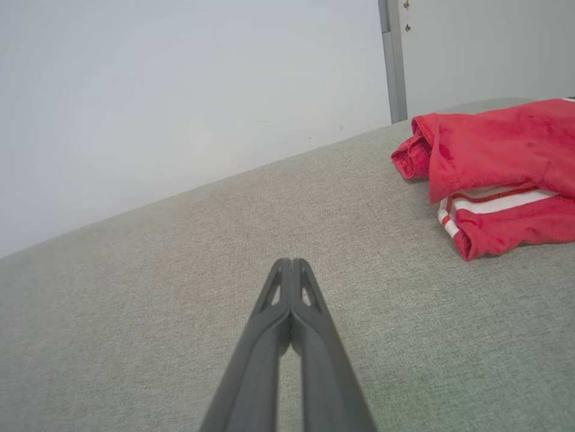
### From where this photo was taken, how far away is the spot at pixel (422, 366)? Give it in cm. Just the number.
15.4

### What's the camera's distance to the spot at pixel (365, 42)? Give it in cm. Just the number.
50.8

### Which is closest to the camera between the spot at pixel (45, 252) and the spot at pixel (93, 150)?
spot at pixel (45, 252)

### How far off is the spot at pixel (395, 111) from whoever took this picture? Give it in cm. Just the number.
59.4

### Depth estimate for the spot at pixel (185, 162), please. Give it in cm. Just the number.
59.2

### Does the spot at pixel (416, 257) fall at a range of less than 47 cm from the camera? (Y/N)
Y

### Work out how far the spot at pixel (395, 111) is from the spot at pixel (365, 42). Give it in cm. Just the number.
15.0

### How far is it from the spot at pixel (422, 366) over to the spot at pixel (416, 257)? Give it in cm. Just the number.
7.7

